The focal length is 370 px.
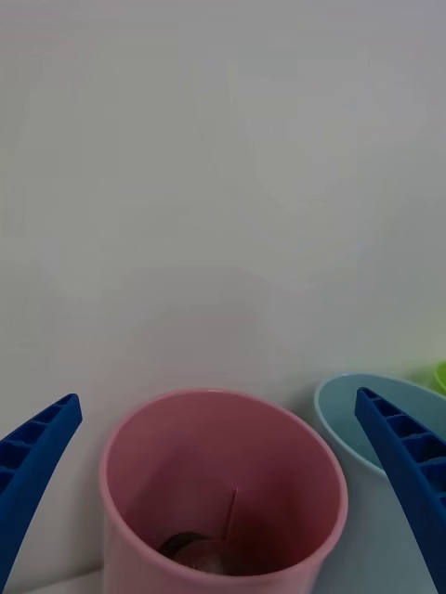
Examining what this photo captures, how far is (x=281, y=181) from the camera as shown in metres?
0.291

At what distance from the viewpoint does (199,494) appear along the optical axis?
0.343 metres

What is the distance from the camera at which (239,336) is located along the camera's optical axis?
0.332 meters

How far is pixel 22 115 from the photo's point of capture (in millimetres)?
221

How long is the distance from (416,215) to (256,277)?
17.5cm

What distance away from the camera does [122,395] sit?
31.3 centimetres

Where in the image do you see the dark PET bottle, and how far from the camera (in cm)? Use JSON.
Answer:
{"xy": [196, 548], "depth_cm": 34.2}

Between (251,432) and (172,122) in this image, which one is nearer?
(172,122)

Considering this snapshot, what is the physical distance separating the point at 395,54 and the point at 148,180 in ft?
0.737

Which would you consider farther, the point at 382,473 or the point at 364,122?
the point at 364,122

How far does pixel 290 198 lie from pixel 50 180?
0.179 meters

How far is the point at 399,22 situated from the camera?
11.14 inches

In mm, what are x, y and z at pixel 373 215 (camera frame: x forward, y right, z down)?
(334, 139, -76)

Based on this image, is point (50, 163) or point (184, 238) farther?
point (184, 238)

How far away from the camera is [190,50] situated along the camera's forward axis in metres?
0.241

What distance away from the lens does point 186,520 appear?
35.0 cm

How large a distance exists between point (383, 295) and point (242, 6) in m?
0.280

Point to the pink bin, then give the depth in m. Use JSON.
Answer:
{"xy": [223, 483], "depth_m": 0.339}

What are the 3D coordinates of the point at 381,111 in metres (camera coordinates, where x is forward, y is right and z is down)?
(0.302, 0.133, -0.156)
